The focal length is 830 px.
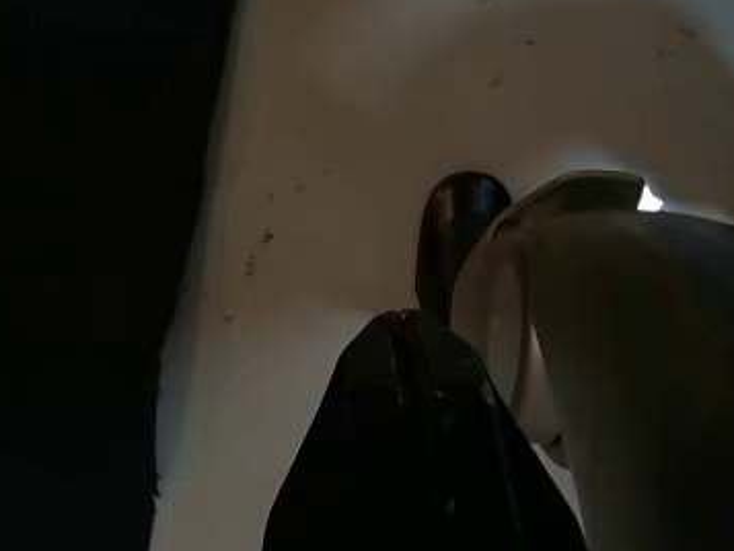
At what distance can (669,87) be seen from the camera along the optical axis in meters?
0.587

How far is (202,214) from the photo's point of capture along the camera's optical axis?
0.569m

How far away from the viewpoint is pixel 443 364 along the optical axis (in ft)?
0.277

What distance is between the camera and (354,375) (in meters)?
0.089

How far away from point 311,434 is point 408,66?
0.508 m

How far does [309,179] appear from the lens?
57.6 cm

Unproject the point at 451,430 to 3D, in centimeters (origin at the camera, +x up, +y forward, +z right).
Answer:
(-1.4, 7.7, 0.8)

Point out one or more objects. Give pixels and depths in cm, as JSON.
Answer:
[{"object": "pale floor", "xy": [502, 17], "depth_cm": 56.9}]

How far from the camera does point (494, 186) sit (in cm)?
58.2

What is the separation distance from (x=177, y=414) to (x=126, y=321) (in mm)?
79

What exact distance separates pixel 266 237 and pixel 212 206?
43mm

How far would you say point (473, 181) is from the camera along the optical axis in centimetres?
57.9

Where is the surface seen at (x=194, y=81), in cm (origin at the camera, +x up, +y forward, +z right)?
(13.1, 54.5, -11.7)

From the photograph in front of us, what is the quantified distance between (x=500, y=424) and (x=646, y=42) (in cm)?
56.3

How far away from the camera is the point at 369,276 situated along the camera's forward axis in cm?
59.7
